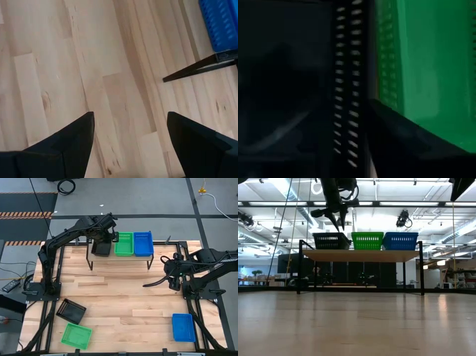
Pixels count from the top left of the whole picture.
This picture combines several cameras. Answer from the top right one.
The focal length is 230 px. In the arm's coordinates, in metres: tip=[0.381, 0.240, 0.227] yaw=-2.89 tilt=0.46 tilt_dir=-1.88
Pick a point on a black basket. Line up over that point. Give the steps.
Black basket: at (273, 67)
Spot straight below the gripper: (305, 90)
Error right in the image: about -0.035 m
Error up in the image: about 0.027 m
Image right, in the arm's axes = (cos(yaw), sin(yaw)) = (cos(-2.89), sin(-2.89)) = (-0.969, -0.249)
Image up, in the arm's axes = (-sin(yaw), cos(yaw)) = (0.249, -0.969)
Move = error right * image right + error up * image up = -0.035 * (-0.969, -0.249) + 0.027 * (0.249, -0.969) = (0.041, -0.017) m
New position = tip + move = (0.381, 0.240) + (0.041, -0.017) = (0.422, 0.223) m
Length of the move = sqrt(0.041^2 + (-0.017)^2) = 0.044 m
Lined up already (within 0.02 m)? 0.044 >= 0.02, so no
